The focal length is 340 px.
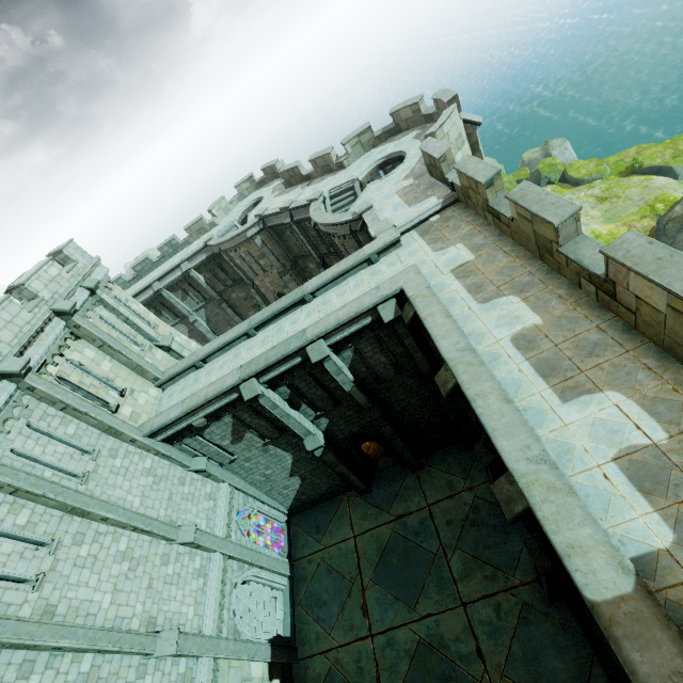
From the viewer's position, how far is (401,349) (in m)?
14.2

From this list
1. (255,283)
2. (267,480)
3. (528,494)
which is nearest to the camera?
(528,494)

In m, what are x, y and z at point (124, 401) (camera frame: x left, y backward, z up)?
(9.71, -15.27, -2.70)

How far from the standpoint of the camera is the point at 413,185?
16953 millimetres

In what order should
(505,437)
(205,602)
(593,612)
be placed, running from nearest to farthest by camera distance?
(593,612), (505,437), (205,602)

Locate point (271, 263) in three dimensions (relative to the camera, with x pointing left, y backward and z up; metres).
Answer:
(6.11, -29.86, 6.86)

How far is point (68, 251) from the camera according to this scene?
1638 cm

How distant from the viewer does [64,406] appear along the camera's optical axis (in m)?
12.5

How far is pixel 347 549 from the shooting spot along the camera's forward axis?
17.6m

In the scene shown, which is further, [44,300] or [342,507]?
[342,507]

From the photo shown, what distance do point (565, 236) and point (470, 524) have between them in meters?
12.9

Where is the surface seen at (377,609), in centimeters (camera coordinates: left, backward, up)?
(-159, -1523, -1197)

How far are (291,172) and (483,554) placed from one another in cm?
2767

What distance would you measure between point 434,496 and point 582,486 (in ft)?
39.1

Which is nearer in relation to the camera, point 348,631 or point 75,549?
point 75,549

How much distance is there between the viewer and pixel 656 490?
5.71 metres

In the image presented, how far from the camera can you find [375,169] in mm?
22156

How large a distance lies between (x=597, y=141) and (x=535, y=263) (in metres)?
56.4

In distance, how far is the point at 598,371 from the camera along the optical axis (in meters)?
7.36

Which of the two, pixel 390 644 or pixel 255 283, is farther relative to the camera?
pixel 255 283

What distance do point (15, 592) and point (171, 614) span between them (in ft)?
16.4

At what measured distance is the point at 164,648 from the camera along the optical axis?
36.4 feet

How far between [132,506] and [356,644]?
36.6 ft
